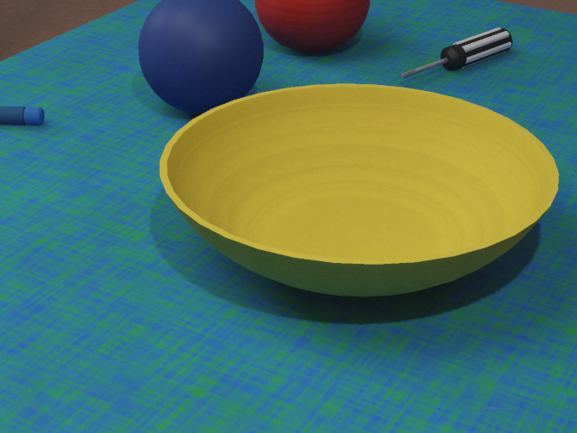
> Need to know how much deeper the ball at <200, 52> is than the spot at pixel <29, 292>. (in cm) Roughly is fine. Tell me briefly.
My estimate is 11 cm.
> Checking: how far is the bowl at <358, 186> from my camera right now? (in cm) Roughly is fine. Tell me briefly.
Its depth is about 50 cm.
> Where along the depth axis is the screwdriver at <470, 51>, counting from the camera? (in cm) Roughly is fine. Tell me briefly.
It's about 63 cm away.
> The spot at pixel <438, 55> nearer to the lens than the spot at pixel <389, 202>? Reply YES or NO.
NO
> Estimate how far the ball at <200, 52> lies from the screwdriver at <470, 51> in the physical scene. (in cm) Roughly is fine. Tell me briefly.
About 18 cm apart.
> If I'm looking through this camera, how far away is the spot at pixel <327, 198>? (in cm) Roughly is fine. Tell me briefly.
49 cm.
> Checking: how far is the spot at pixel <276, 162> from my camera right now? (in cm) Roughly is fine. Tell me briefly.
Roughly 50 cm.
> What distance separates the spot at pixel <39, 403> from the spot at pixel <29, 292>? (in cm) Roughly is fine. Tell me briefly.
About 7 cm.
